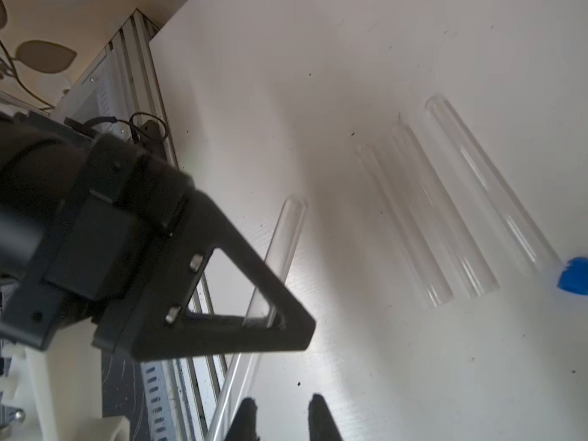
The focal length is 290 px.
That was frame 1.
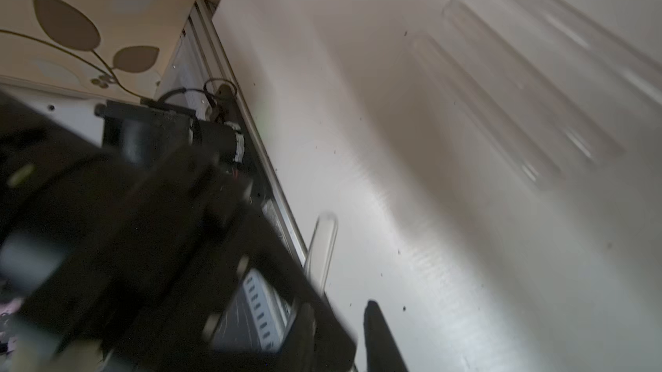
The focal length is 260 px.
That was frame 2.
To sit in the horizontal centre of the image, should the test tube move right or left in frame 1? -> Left
